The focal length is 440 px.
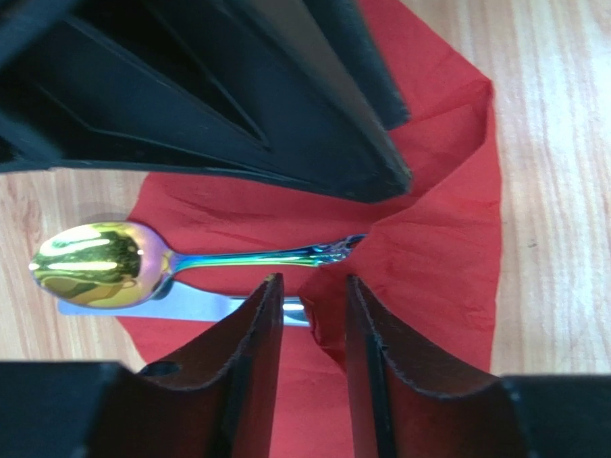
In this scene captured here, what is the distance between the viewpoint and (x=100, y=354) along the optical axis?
243 millimetres

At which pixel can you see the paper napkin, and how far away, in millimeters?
(430, 260), 163 millimeters

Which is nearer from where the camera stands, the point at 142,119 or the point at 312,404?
the point at 142,119

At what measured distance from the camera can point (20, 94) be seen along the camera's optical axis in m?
0.090

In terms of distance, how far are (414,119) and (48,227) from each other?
209 mm

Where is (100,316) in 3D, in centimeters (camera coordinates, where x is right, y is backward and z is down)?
(-11.1, -23.9, 4.8)

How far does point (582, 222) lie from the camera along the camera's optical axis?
14.3 centimetres

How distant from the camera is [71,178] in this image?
0.237 meters

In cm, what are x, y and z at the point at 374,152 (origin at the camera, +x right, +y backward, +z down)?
(1.5, -9.7, -1.7)

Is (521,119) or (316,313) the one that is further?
(316,313)

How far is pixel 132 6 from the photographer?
0.075 metres

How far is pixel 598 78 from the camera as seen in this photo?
0.137 m

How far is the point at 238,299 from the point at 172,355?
0.116 m

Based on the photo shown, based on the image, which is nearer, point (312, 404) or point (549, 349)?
point (549, 349)

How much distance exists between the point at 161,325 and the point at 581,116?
0.655ft

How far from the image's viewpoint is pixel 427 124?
15.8 centimetres

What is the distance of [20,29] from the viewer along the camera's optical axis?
6.7 centimetres

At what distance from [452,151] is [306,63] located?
95mm
